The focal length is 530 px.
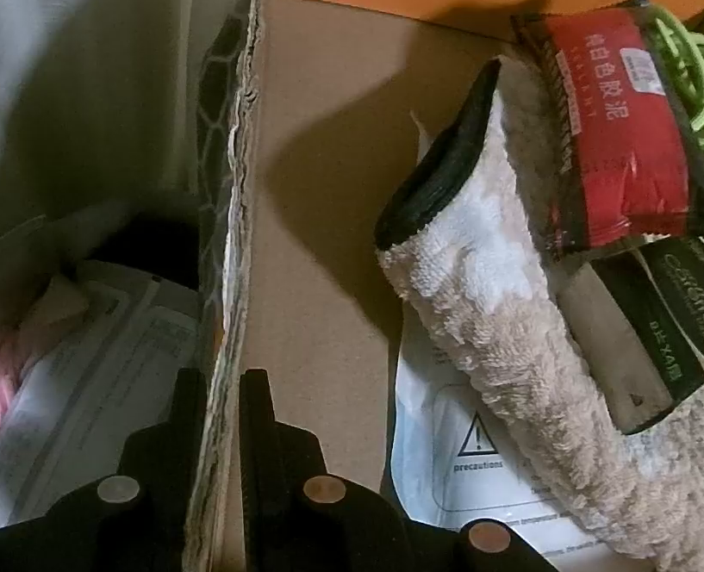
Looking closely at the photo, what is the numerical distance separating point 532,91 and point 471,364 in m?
0.12

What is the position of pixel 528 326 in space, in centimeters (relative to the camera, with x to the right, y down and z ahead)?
(5.0, 1.1, 14.3)

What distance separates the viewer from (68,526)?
2.67 inches

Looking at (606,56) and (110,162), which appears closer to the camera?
(606,56)

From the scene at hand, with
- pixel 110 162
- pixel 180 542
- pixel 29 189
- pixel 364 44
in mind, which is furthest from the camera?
pixel 110 162

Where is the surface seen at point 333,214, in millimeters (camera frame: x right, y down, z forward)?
(-6, -25, 187)

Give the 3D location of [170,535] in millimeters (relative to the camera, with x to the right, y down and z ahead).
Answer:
(-26, 38, 71)

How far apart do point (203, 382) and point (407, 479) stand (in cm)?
9.1

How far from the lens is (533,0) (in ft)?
0.73

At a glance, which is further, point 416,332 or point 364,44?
point 364,44

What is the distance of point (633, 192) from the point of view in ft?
0.49

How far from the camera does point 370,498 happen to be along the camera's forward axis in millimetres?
81

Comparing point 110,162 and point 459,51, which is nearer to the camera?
point 459,51

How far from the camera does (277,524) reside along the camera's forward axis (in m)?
0.08

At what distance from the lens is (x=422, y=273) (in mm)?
142

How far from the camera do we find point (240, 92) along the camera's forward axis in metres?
0.10

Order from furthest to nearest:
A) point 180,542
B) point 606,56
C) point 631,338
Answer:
point 606,56, point 631,338, point 180,542

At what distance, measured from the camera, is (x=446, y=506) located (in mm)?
162

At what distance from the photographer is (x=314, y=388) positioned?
165 millimetres

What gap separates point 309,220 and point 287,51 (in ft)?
0.26

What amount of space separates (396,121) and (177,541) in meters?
0.18

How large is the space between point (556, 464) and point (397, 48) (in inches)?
7.19

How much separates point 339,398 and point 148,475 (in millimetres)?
92
